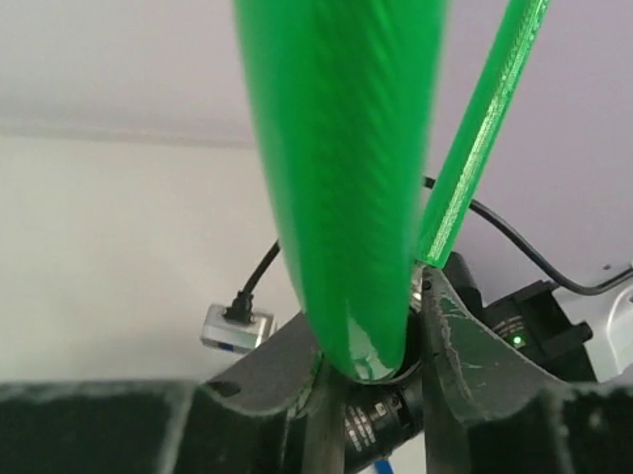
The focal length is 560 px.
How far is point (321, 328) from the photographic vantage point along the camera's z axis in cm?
8.6

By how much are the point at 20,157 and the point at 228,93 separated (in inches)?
12.72

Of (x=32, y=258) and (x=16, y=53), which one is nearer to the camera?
(x=32, y=258)

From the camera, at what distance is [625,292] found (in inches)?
13.69

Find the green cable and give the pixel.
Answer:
(349,131)

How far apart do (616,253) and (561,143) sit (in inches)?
7.58

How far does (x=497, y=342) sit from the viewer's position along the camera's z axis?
0.302 ft

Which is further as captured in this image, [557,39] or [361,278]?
[557,39]

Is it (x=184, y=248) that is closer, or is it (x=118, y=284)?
(x=118, y=284)

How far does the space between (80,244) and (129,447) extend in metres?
0.612

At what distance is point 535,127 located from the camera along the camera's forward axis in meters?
0.875

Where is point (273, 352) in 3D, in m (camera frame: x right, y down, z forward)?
(-0.006, 0.018, 0.092)

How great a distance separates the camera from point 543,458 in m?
0.032

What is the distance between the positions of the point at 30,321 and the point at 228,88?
19.80 inches

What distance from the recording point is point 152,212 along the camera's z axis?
0.704 meters

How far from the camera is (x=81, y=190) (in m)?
0.680

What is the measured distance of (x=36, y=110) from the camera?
730 millimetres

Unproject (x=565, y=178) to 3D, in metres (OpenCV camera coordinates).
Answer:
(0.397, -0.093, 0.850)
